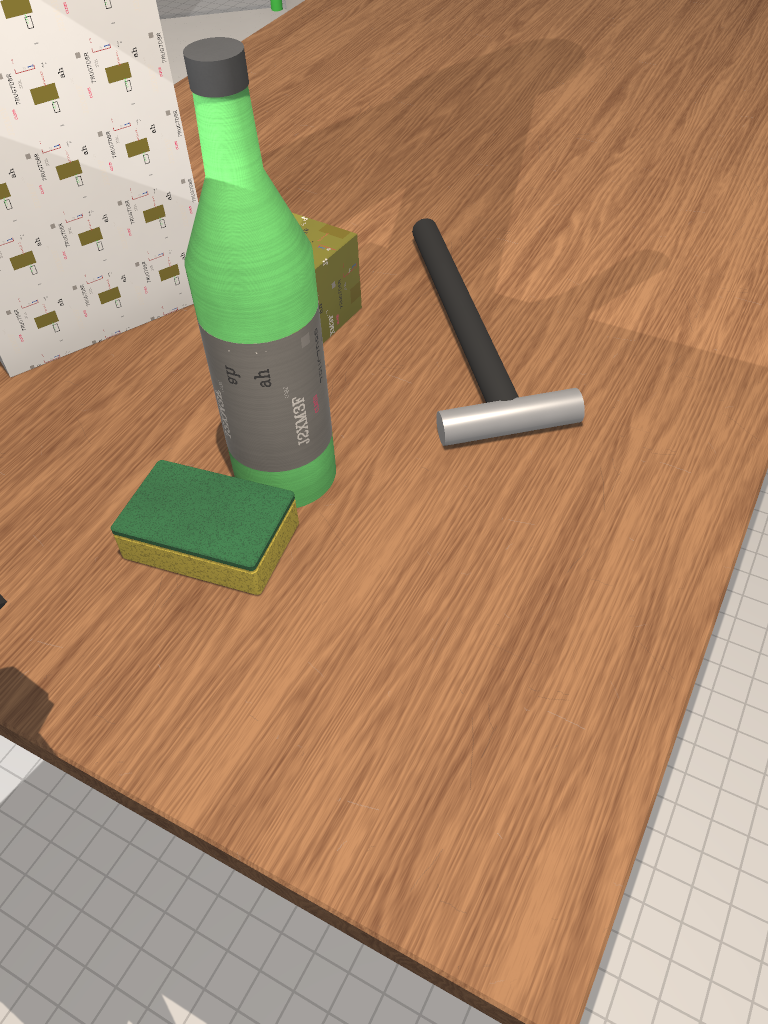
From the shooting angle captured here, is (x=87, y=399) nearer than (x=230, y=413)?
No

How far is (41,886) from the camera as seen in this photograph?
119.2 cm

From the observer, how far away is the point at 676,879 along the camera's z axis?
46.10 inches

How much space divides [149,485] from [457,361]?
0.282m

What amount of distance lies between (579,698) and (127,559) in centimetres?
31.7

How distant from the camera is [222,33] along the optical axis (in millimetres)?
1998

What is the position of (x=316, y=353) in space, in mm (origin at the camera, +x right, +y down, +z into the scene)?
(-43, -101, 548)

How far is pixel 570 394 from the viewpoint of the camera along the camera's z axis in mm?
659

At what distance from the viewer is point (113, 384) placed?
0.725 meters

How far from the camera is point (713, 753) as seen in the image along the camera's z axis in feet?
4.225

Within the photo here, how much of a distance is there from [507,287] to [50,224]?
0.395m

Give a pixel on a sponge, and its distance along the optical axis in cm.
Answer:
[207,526], 57.4 cm

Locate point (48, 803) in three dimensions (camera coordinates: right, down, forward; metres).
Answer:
(-0.494, 0.430, 1.271)

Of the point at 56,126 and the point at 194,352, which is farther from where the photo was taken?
the point at 194,352

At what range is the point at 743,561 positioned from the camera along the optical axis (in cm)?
152.0

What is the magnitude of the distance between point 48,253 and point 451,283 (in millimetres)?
335

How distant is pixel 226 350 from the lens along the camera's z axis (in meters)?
0.521

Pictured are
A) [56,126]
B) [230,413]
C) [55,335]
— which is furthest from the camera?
[55,335]
